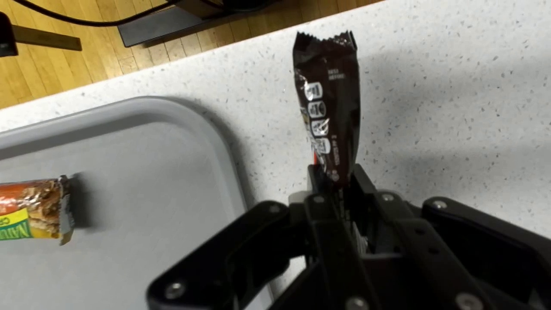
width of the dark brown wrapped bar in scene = 2.3cm
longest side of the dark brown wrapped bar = 7.2cm
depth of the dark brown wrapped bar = 13.2cm
